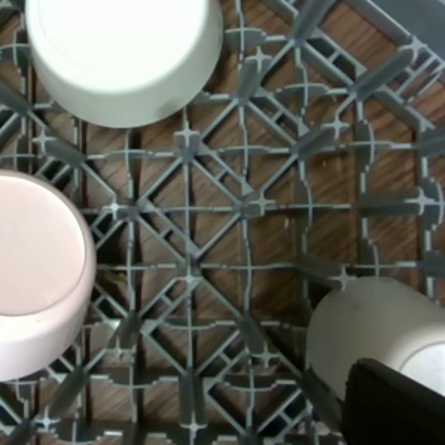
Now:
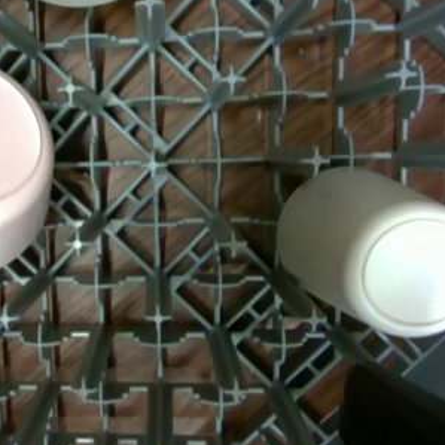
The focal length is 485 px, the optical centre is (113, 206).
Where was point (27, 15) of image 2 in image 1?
[72, 129]
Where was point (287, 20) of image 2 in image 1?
[311, 142]
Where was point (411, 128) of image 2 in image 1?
[434, 238]
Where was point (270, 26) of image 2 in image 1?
[295, 143]
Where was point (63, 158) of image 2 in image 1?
[101, 261]
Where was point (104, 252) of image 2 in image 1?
[138, 350]
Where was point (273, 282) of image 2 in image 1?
[304, 387]
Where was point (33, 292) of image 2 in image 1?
[70, 391]
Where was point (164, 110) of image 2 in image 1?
[196, 216]
